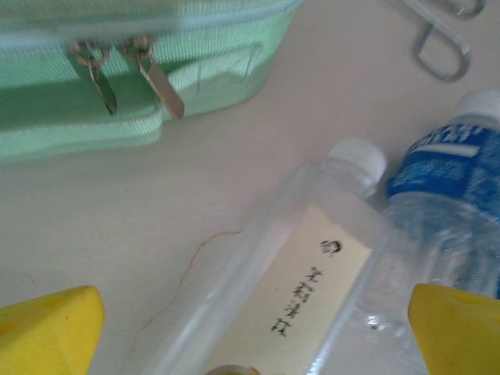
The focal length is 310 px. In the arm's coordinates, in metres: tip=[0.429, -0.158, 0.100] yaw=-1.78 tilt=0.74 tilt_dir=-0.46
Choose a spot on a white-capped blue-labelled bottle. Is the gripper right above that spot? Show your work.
White-capped blue-labelled bottle: at (449, 180)
Where the gripper would land: (237, 293)
Offset right in the picture: about 0.104 m
Offset up in the picture: about 0.051 m
Picture right, in the arm's axes = (cos(yaw), sin(yaw)) = (cos(-1.78), sin(-1.78)) = (-0.208, -0.978)
Picture up, in the arm's axes = (-sin(yaw), cos(yaw)) = (0.978, -0.208)
Move = offset right * picture right + offset up * picture up = 0.104 * (-0.208, -0.978) + 0.051 * (0.978, -0.208) = (0.028, -0.112) m
Target = tip + move = (0.429, -0.158) + (0.028, -0.112) = (0.457, -0.270) m
Distance to move = sqrt(0.028^2 + (-0.112)^2) = 0.115 m
Lined up (within 0.02 m)? 0.115 >= 0.02, so no
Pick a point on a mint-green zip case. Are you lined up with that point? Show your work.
Mint-green zip case: at (117, 77)
Where the gripper would land: (237, 293)
Offset right in the picture: about -0.050 m
Offset up in the picture: about 0.080 m
Picture right, in the arm's axes = (cos(yaw), sin(yaw)) = (cos(-1.78), sin(-1.78)) = (-0.208, -0.978)
Picture up, in the arm's axes = (-sin(yaw), cos(yaw)) = (0.978, -0.208)
Move = offset right * picture right + offset up * picture up = -0.050 * (-0.208, -0.978) + 0.080 * (0.978, -0.208) = (0.089, 0.032) m
Target = tip + move = (0.429, -0.158) + (0.089, 0.032) = (0.518, -0.126) m
Distance to move = sqrt(0.089^2 + 0.032^2) = 0.095 m
Lined up (within 0.02 m)? 0.095 >= 0.02, so no
